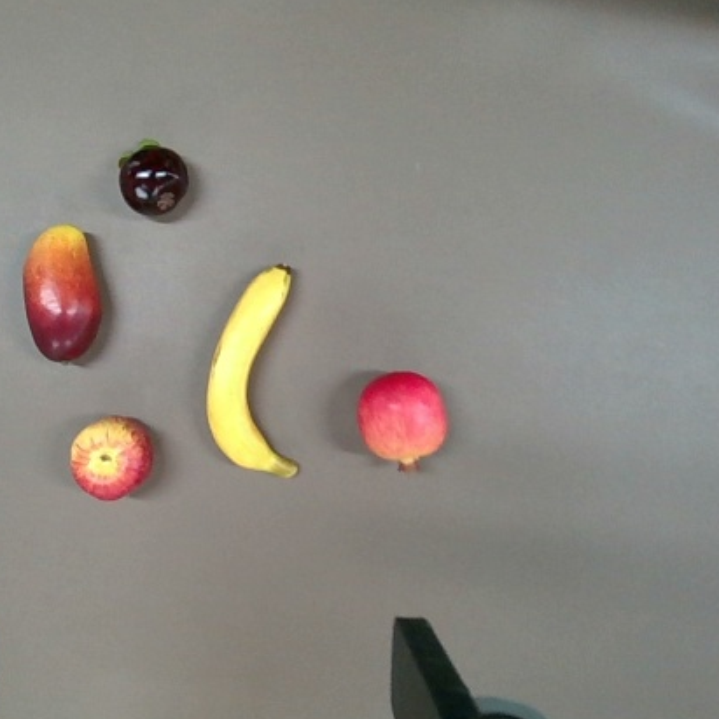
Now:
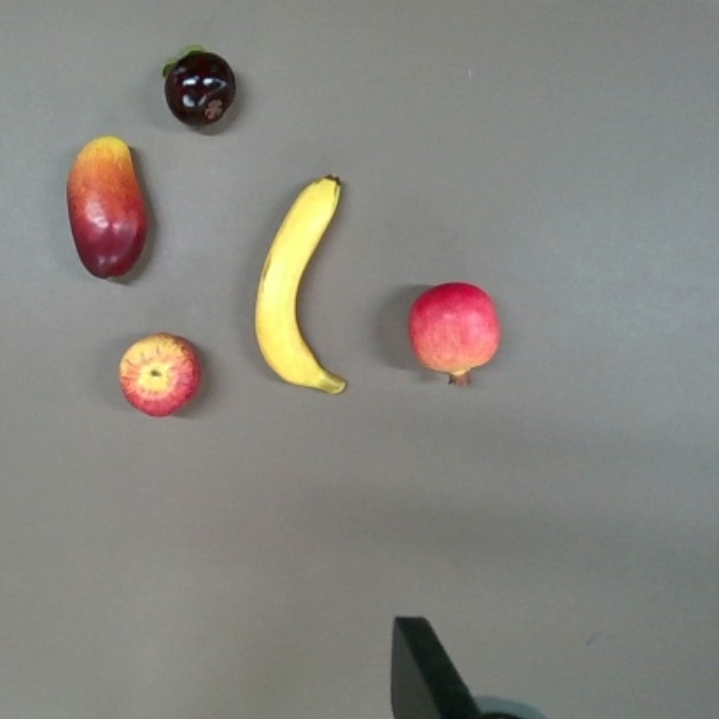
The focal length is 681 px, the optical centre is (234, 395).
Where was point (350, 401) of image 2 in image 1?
[302, 484]
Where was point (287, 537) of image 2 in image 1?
[240, 622]
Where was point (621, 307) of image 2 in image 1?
[571, 394]
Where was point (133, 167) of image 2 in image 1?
[89, 253]
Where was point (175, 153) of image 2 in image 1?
[131, 239]
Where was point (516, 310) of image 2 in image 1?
[467, 397]
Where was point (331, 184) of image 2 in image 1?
[281, 273]
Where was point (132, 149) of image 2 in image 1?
[88, 236]
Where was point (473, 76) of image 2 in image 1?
[420, 170]
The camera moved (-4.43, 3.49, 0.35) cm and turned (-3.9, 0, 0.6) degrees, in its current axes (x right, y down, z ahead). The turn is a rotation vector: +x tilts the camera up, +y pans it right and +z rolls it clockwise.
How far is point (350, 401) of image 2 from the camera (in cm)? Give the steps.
In image 1: (302, 484)
Lens distortion: small
With the camera's turn undone = (302, 484) rotated by (3.9, 0, -0.6) degrees = (302, 436)
Parallax in x = 302 - 350 = -48 px
Pixels from centre = 302 - 234 = 68 px
Depth = (focal length * move right - pixels from centre * move ahead) / parallax = (681 * (-4.43) - 68 * 0.35) / (-48) = (-3016.83 - 23.8) / (-48) = -3040.63 / (-48) = 63.3 cm
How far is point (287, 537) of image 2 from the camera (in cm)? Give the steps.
In image 1: (240, 622)
Lens distortion: small
With the camera's turn undone = (240, 622) rotated by (3.9, 0, -0.6) degrees = (242, 571)
Parallax in x = 242 - 287 = -45 px
Pixels from centre = 242 - 234 = 8 px
Depth = (focal length * move right - pixels from centre * move ahead) / parallax = (681 * (-4.43) - 8 * 0.35) / (-45) = (-3016.83 - 2.8) / (-45) = -3019.63 / (-45) = 67.1 cm
